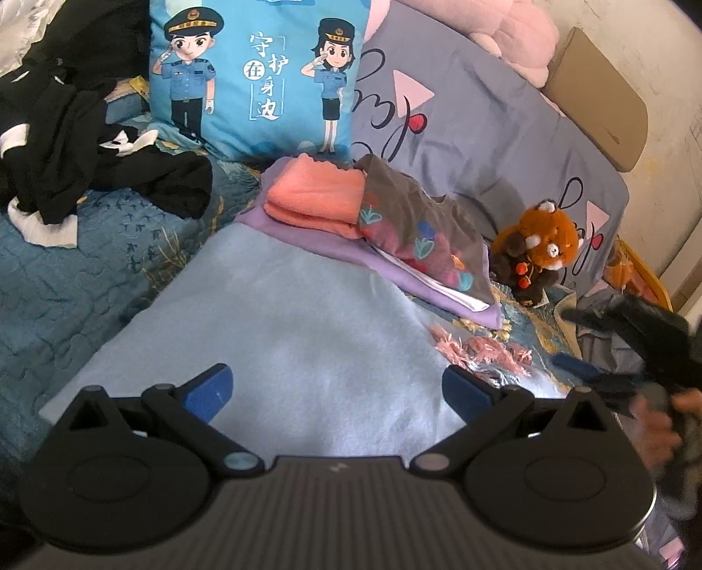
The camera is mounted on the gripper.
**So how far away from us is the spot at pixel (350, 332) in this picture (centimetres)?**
27.4 centimetres

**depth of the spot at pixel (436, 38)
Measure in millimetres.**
553 millimetres

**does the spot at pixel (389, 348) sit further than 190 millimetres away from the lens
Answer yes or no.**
Yes

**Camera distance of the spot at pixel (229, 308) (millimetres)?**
259 millimetres

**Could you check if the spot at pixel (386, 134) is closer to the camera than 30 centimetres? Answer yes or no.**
No

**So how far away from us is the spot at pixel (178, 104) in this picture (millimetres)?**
416 millimetres

